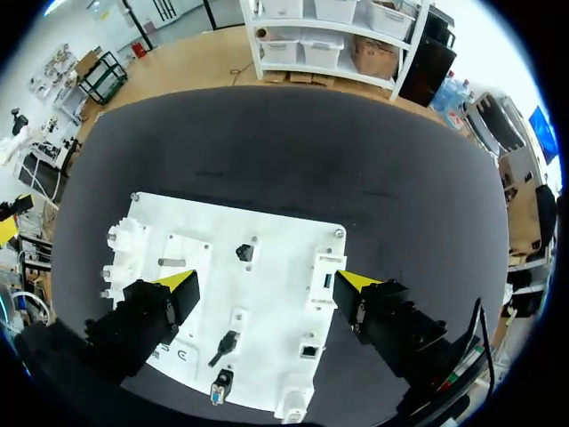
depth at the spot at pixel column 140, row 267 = 195 millimeters
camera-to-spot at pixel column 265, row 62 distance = 1082 millimeters
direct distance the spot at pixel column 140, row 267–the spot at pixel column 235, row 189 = 169 millimeters
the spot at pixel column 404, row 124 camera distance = 234 millimeters
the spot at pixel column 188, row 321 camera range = 168 millimeters
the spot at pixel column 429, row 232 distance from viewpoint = 184 millimeters
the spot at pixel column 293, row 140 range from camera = 237 millimeters
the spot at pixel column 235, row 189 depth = 224 millimeters
